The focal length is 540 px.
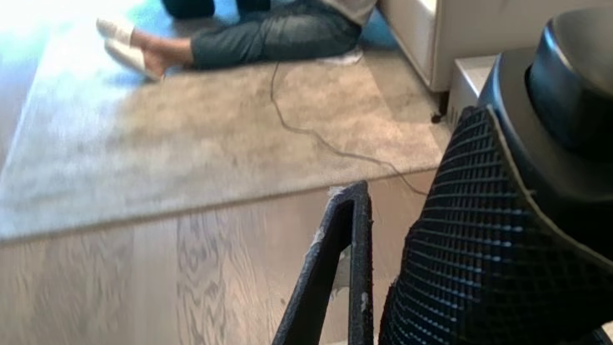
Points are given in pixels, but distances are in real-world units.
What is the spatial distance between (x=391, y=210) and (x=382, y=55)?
0.96 meters

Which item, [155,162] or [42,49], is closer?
[155,162]

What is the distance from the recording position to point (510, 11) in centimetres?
174.0

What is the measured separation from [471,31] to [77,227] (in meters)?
1.42

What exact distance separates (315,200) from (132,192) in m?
0.62

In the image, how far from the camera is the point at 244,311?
4.797ft

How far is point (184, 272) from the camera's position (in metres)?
1.59

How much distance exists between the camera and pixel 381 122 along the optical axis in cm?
203.7

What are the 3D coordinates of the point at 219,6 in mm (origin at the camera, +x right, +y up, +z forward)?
(-410, 797, 2753)

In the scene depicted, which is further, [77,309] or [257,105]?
[257,105]

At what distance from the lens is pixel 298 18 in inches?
91.53

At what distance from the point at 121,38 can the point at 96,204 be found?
71.8cm

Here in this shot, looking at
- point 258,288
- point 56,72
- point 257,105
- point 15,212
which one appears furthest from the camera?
point 56,72

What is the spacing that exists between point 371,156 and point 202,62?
892 millimetres

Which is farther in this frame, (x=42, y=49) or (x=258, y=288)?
(x=42, y=49)

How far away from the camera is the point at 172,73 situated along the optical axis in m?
2.43

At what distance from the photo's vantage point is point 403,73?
2280mm

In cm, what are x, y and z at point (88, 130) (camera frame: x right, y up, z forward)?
(-81.6, 15.2, 216.7)

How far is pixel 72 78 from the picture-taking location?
2.46 metres

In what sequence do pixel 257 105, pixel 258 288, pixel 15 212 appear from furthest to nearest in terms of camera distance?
pixel 257 105, pixel 15 212, pixel 258 288

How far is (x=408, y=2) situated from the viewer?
1.97m

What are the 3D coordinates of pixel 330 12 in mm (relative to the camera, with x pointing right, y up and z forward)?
(106, 660, 2312)

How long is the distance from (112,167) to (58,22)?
1.25 m
